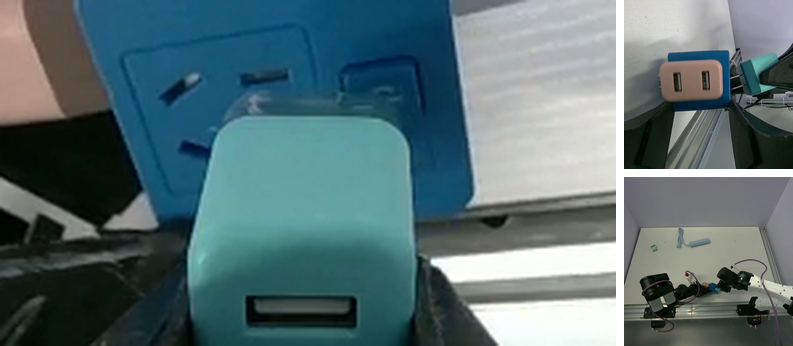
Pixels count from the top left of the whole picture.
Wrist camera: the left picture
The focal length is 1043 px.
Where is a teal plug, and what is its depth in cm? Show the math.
Pixel: (302, 341)
Opposite edges: (191, 309), (413, 309)
Apparent size = 413 - 191 = 222 px
Physical size ≈ 2.6 cm
Distance = focal length * physical size / apparent size = 1043 * 2.6 / 222 = 12.2 cm
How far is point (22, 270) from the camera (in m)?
0.191
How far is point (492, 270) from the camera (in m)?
0.280
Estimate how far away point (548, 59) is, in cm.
23.7
